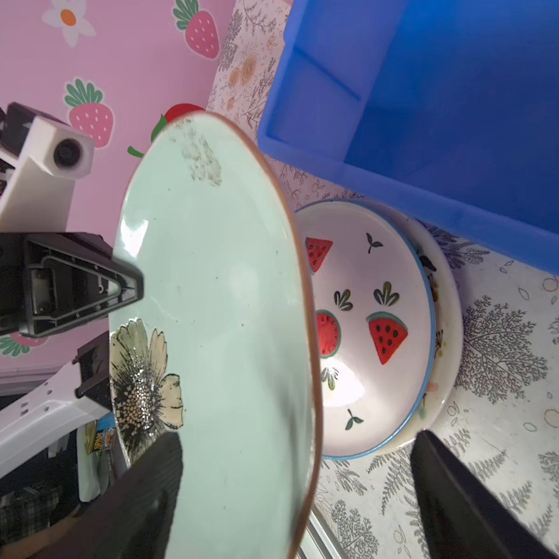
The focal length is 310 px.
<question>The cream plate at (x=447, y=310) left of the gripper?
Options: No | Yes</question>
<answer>No</answer>
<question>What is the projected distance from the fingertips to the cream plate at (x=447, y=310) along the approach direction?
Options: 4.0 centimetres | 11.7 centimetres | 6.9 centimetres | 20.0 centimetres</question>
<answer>11.7 centimetres</answer>
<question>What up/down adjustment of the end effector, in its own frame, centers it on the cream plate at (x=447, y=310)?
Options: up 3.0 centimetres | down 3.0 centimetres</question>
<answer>down 3.0 centimetres</answer>
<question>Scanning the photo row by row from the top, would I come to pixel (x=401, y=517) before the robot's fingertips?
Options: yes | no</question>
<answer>no</answer>
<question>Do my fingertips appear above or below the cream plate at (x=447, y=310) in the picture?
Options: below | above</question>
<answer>below</answer>
